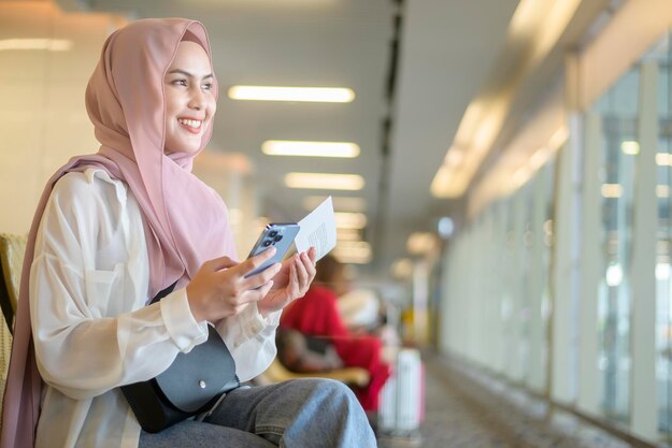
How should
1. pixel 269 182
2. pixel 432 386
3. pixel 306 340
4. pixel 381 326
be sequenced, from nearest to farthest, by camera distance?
pixel 306 340 < pixel 381 326 < pixel 432 386 < pixel 269 182

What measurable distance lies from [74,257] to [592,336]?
5595 millimetres

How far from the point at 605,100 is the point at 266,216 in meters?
11.1

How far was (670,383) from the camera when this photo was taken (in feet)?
15.4

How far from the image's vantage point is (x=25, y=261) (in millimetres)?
1454

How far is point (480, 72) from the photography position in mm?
7720

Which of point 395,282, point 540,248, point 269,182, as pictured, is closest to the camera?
point 540,248

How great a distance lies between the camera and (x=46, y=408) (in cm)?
145

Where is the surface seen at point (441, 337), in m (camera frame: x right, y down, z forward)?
(2.56, 2.77, 21.02)

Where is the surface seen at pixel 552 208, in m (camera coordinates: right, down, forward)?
(1.92, -0.13, 7.70)

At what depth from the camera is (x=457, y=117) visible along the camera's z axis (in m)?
9.42

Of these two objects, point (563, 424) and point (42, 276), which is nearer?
point (42, 276)

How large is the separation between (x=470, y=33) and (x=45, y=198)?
18.2ft

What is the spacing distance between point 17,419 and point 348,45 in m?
6.22

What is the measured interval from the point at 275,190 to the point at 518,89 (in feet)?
25.4

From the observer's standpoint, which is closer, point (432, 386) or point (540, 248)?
point (540, 248)

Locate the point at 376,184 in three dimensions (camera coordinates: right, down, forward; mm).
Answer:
(693, -674, 14665)

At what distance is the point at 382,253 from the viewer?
2650cm

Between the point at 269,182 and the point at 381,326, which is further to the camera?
the point at 269,182

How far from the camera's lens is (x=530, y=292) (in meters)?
9.06

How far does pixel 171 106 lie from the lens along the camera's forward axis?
5.38ft

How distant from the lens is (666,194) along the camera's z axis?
4.71 m

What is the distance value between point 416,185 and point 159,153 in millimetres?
12614
